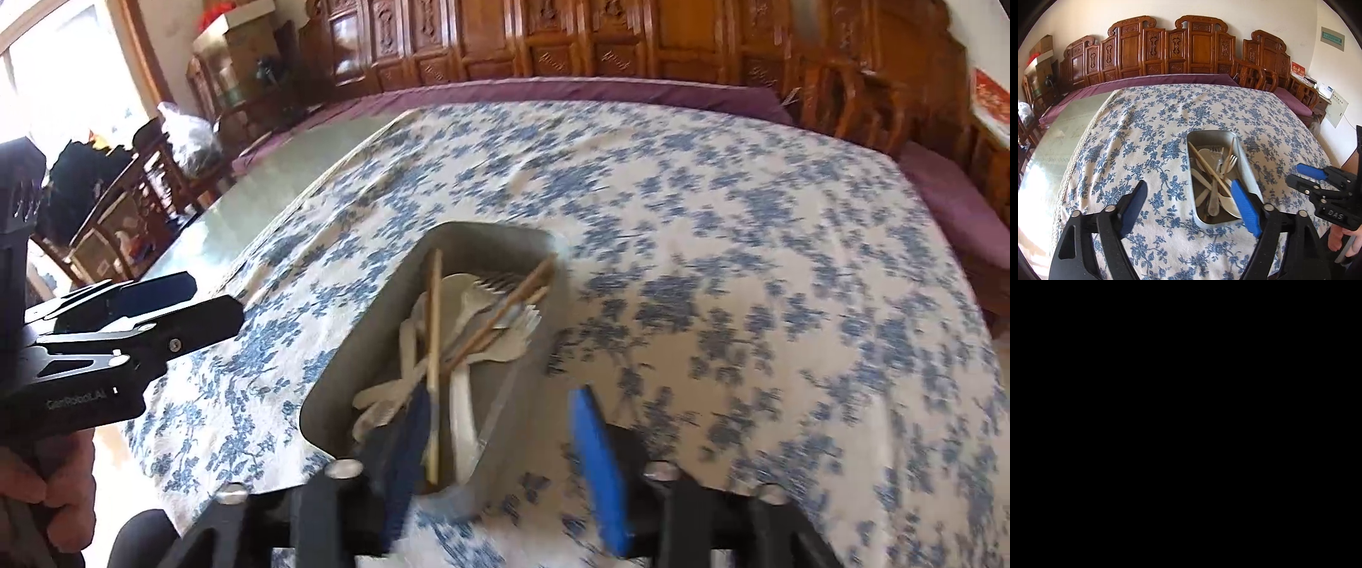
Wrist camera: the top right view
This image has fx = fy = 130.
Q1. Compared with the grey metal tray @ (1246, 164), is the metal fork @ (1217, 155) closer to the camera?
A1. no

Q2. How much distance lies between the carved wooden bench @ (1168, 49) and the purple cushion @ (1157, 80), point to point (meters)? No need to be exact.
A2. about 0.38 meters

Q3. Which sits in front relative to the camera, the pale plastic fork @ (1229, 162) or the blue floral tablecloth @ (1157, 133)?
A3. the pale plastic fork

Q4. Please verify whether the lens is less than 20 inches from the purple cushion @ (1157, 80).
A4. no

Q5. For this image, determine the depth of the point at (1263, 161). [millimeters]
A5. about 324 millimeters

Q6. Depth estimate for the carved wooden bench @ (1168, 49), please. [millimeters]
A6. about 1003 millimeters

